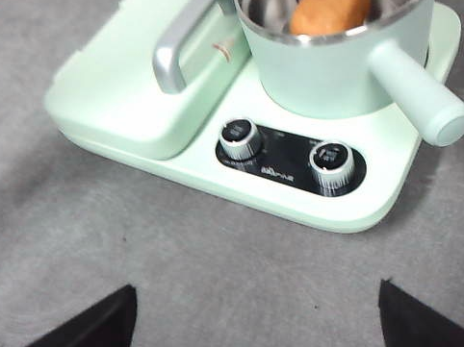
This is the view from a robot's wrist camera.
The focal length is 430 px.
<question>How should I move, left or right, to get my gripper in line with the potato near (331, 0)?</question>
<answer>right</answer>
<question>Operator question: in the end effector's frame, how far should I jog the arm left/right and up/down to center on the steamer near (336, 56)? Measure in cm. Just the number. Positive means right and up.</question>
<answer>(+5.6, +5.2)</answer>
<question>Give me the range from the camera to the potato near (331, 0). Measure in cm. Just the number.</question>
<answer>32.6</answer>
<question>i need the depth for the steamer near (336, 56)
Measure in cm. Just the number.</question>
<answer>31.1</answer>
